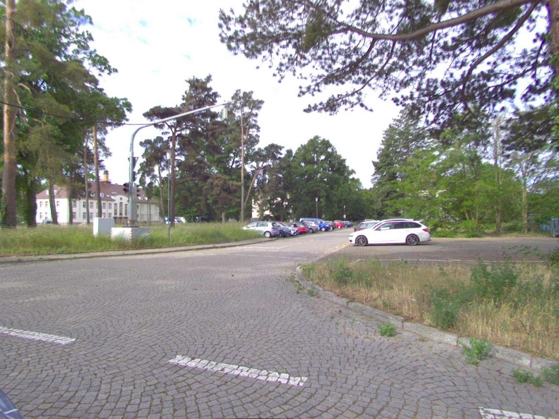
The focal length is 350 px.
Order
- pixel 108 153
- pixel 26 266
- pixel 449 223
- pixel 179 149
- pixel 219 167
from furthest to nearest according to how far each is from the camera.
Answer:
pixel 219 167
pixel 108 153
pixel 179 149
pixel 449 223
pixel 26 266

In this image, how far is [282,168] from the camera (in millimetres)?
79484

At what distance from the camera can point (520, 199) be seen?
92.9ft

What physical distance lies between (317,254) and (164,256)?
7.25 m

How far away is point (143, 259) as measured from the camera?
14.4 metres

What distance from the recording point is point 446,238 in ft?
88.8

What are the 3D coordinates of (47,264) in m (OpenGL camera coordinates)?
(-9.00, -2.07, -13.01)

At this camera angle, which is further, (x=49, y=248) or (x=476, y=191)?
(x=476, y=191)

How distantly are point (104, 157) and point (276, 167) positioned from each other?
37961 millimetres

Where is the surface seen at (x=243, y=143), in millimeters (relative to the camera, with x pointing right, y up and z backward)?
(-5989, 10512, -56557)

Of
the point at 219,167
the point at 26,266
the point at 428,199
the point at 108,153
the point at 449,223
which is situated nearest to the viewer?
the point at 26,266

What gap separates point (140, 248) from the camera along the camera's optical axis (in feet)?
58.5

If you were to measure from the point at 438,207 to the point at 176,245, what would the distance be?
21675 millimetres

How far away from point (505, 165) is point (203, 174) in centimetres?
2674

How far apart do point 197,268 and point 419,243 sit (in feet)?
45.8

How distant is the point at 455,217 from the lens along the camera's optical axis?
28.0 meters

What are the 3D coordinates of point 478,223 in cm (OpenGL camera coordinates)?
(1553, -105, -2832)

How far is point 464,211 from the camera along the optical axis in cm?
2550

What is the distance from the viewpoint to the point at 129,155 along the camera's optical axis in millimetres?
18557

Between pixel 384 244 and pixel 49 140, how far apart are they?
18673mm

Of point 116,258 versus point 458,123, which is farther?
point 116,258

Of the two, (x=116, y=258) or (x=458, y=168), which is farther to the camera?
(x=458, y=168)

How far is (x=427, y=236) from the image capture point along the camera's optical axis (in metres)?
20.1
